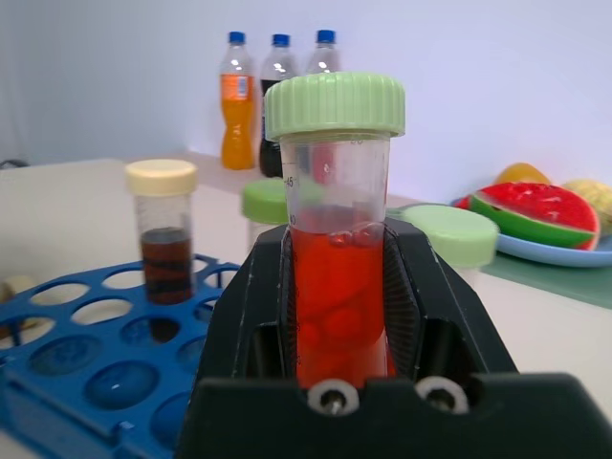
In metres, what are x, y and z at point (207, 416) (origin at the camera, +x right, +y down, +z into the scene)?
(-0.014, 0.028, 0.055)

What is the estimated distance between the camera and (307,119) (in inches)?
3.05

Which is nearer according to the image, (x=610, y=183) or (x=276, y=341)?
(x=276, y=341)

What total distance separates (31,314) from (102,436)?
3.70 inches

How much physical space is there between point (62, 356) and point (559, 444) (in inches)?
7.28

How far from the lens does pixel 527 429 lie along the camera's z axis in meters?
0.049

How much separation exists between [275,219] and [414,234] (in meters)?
0.079

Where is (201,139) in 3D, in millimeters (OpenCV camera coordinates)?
(-219, -198, 835)

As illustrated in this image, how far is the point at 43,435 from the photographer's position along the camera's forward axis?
6.00 inches

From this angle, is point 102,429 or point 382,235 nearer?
point 382,235

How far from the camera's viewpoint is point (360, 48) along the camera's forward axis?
1.984 ft

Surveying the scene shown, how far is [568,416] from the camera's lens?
0.051 meters

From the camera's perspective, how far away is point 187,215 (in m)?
0.203

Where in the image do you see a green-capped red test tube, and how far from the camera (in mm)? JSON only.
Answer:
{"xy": [335, 278], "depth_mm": 89}

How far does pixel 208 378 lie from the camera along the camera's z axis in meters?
0.064

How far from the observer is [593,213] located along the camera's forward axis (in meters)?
0.429

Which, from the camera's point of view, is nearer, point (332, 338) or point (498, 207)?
point (332, 338)
